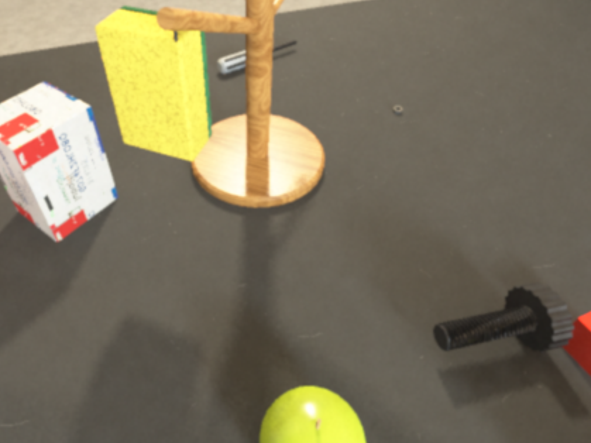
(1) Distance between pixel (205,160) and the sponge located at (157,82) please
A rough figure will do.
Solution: 19 cm
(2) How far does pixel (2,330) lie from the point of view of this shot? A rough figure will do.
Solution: 34 cm
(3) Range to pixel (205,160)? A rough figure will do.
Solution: 47 cm
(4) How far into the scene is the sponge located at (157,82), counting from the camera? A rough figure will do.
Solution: 28 cm
